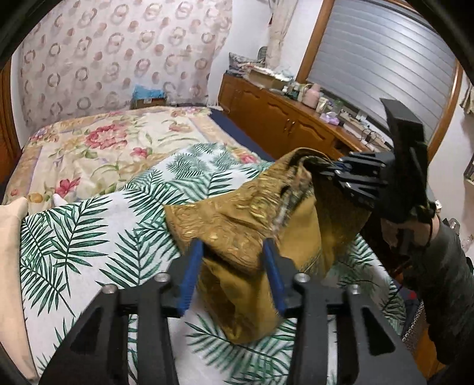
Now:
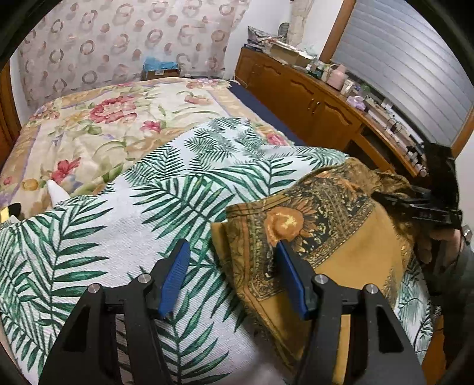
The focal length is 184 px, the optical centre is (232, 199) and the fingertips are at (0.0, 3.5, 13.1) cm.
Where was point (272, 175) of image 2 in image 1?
[212, 182]
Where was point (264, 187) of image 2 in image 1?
[205, 189]
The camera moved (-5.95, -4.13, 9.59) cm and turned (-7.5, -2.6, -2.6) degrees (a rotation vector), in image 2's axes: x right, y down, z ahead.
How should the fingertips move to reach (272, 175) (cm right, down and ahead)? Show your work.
In image 1: (212, 182)
Lens distortion: small
With the camera's turn undone = (212, 182) rotated by (7.5, 2.6, 2.6) degrees = (221, 157)
Disparity in x = 221 - 272 = -51 px
Pixels from centre = 221 - 232 = -11 px
Depth = (focal length · move right - pixels from centre · move ahead) / disparity = (184 · (-5.95) - (-11) · 9.59) / (-51) = (-1094.8 - (-105.49)) / (-51) = -989.31 / (-51) = 19.4 cm
Right of the camera = (x - centre x) · depth / focal length = (272 - 232) · 19.4 / 184 = 4.2 cm
Down from the camera = (y - centre y) · depth / focal length = (175 - 199) · 19.4 / 184 = -2.5 cm
Offset = (right, down, depth) - fingertips = (4.2, -2.5, 19.4) - (0.0, 3.5, 13.1) = (4.2, -6.0, 6.3) cm
Between the fingers? no
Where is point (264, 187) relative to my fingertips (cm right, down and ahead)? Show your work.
In image 1: (205, 189)
Lens distortion: small
With the camera's turn undone = (205, 189) rotated by (7.5, 2.6, 2.6) degrees = (214, 164)
Disparity in x = 214 - 264 = -50 px
Pixels from centre = 214 - 232 = -18 px
Depth = (focal length · move right - pixels from centre · move ahead) / disparity = (184 · (-5.95) - (-18) · 9.59) / (-50) = (-1094.8 - (-172.62)) / (-50) = -922.18 / (-50) = 18.4 cm
Right of the camera = (x - centre x) · depth / focal length = (264 - 232) · 18.4 / 184 = 3.2 cm
Down from the camera = (y - centre y) · depth / focal length = (187 - 199) · 18.4 / 184 = -1.2 cm
Offset = (right, down, depth) - fingertips = (3.2, -1.2, 18.4) - (0.0, 3.5, 13.1) = (3.2, -4.7, 5.3) cm
Between the fingers? no
